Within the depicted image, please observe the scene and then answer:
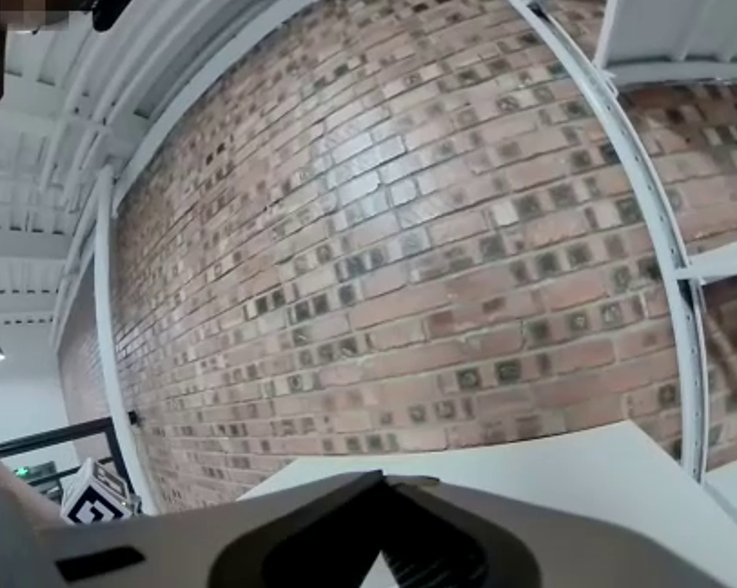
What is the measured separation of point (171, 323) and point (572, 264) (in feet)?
4.598

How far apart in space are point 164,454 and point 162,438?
0.350 feet

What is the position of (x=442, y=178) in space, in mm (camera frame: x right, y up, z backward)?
(155, 252, -572)

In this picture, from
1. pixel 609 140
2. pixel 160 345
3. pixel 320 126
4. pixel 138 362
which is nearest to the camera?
pixel 609 140

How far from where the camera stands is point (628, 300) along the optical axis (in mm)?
388

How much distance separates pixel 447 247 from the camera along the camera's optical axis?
55.5 centimetres

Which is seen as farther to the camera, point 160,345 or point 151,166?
point 151,166

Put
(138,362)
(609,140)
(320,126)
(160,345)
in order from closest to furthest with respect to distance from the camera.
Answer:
(609,140) < (320,126) < (160,345) < (138,362)

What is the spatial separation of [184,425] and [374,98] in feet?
4.612

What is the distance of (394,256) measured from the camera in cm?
60.7

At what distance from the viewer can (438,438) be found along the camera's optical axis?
1.722 feet

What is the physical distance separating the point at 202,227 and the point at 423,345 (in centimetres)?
93.4

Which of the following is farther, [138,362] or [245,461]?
[138,362]

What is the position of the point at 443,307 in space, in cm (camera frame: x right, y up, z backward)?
(15.4, -2.6, -54.8)

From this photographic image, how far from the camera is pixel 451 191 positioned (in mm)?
561

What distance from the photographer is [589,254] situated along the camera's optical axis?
43.0 centimetres

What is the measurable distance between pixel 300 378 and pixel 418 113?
73.1cm

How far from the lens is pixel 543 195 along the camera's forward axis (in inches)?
18.74

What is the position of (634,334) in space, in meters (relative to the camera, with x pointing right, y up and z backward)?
(0.490, -0.056, -0.377)

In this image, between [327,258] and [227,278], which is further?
[227,278]

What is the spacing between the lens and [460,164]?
1.826 ft

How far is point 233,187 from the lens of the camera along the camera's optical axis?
901 mm

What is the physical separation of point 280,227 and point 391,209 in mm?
338
